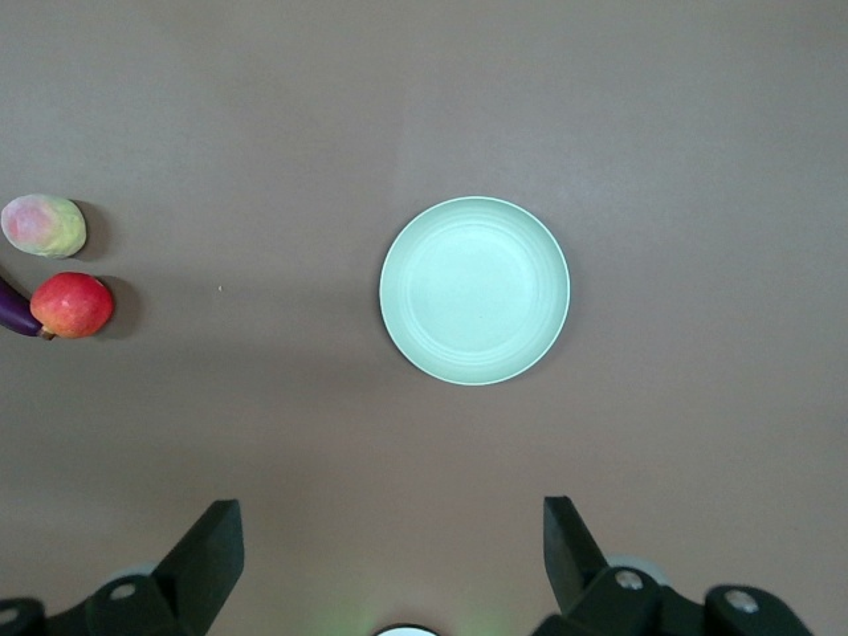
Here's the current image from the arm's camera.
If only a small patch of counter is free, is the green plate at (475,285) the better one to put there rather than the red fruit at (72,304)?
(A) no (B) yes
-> A
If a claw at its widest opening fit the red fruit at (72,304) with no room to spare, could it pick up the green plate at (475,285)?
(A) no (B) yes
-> A
